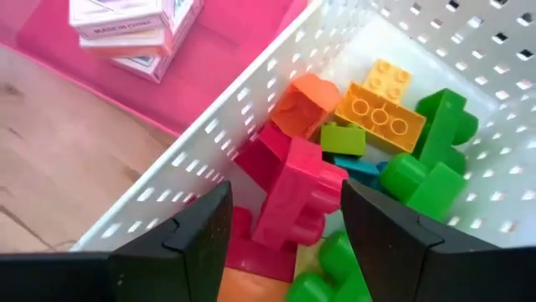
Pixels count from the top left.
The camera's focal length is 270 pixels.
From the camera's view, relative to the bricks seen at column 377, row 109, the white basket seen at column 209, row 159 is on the left.
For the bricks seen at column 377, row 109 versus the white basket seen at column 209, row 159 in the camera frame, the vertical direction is up.
